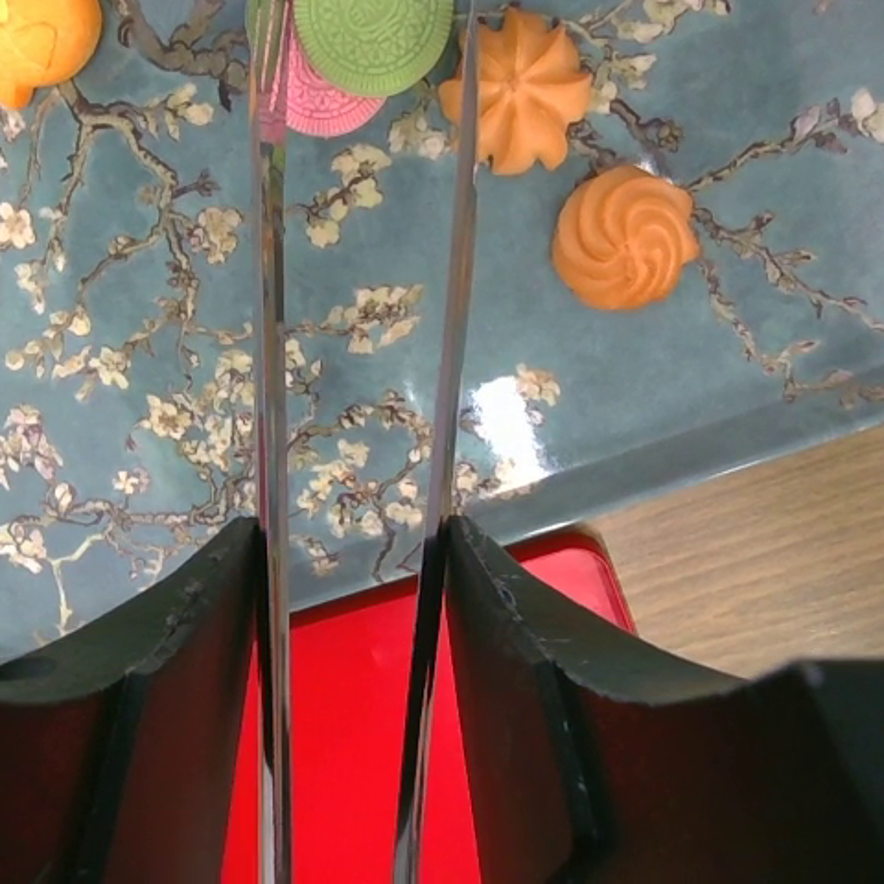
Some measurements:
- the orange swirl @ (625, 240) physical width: 3.9 cm
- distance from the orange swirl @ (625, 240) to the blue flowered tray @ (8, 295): 21.1 cm
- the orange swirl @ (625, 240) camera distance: 20.7 cm
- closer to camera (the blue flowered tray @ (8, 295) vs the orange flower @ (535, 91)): The orange flower
